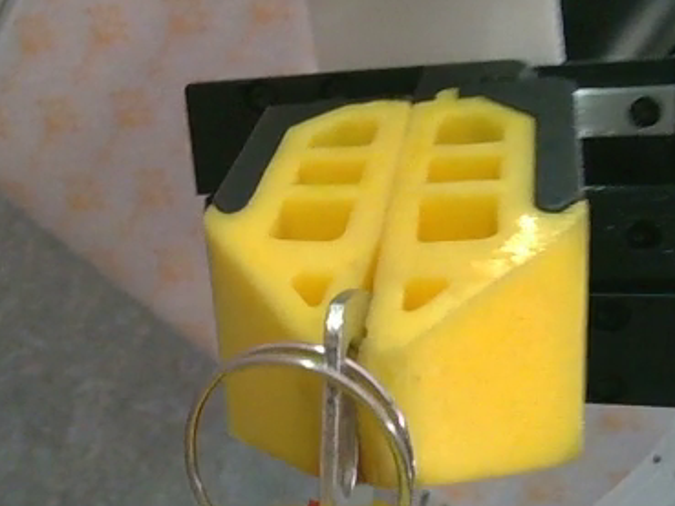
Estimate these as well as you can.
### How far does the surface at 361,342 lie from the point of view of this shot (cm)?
The surface at 361,342 sits about 7.3 centimeters away.

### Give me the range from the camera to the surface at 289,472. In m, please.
Around 0.726 meters.

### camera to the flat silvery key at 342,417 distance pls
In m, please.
0.069 meters.

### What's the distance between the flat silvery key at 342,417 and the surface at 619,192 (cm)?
About 9.0 centimeters.

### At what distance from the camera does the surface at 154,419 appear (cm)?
It's 66.5 centimeters away.

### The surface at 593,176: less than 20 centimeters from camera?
yes

